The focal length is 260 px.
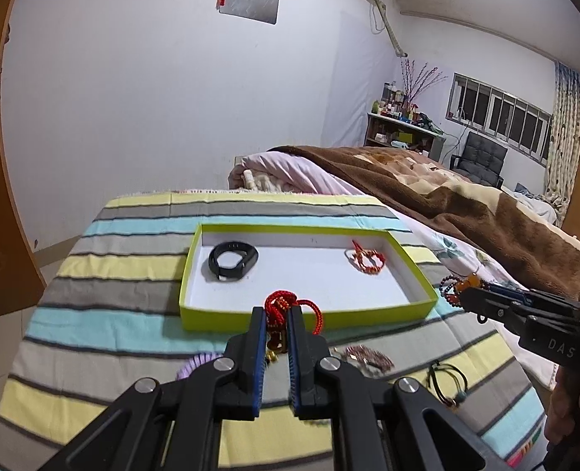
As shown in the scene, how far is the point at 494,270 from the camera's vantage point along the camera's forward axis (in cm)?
46.9

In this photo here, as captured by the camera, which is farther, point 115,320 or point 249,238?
point 249,238

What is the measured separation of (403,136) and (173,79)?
6.955 ft

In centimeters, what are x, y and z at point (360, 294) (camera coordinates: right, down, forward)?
(8.4, 7.0, 29.1)

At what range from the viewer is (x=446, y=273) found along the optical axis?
1.164 feet

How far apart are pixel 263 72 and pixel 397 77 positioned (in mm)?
1769

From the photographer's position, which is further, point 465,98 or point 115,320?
point 465,98

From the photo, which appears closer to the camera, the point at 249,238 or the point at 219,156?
the point at 249,238

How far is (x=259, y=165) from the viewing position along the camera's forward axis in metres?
0.764

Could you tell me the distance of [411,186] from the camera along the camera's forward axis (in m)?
0.824

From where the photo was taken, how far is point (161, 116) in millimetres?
1034

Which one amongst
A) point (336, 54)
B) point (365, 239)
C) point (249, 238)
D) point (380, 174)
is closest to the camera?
point (249, 238)

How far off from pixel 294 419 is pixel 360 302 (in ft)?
0.514

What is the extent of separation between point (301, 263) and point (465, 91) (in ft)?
9.075

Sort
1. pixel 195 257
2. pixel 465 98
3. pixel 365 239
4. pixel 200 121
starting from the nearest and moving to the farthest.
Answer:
1. pixel 195 257
2. pixel 365 239
3. pixel 200 121
4. pixel 465 98

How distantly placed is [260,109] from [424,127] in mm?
1518

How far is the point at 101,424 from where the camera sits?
0.036m

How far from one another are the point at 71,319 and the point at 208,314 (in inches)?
6.24

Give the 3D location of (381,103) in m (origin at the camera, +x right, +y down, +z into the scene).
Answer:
(0.924, -1.318, 2.215)

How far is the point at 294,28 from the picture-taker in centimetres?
124.0

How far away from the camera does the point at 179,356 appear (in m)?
0.189

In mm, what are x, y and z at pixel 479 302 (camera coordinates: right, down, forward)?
(141, 47, 146)

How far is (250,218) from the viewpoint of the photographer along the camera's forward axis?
1.350 feet
